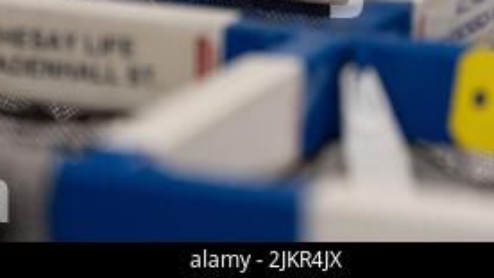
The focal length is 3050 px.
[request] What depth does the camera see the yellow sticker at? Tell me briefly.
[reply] Approximately 1.53 m.
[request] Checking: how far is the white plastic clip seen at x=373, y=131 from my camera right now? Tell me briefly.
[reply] Somewhere near 1.53 m.
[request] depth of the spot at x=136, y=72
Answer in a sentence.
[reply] It's about 1.57 m away.
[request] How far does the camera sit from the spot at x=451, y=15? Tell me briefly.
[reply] Looks like 1.68 m.
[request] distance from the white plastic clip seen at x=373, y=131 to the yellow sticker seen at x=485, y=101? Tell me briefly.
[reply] Looks like 0.06 m.
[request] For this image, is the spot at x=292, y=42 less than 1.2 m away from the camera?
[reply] nope
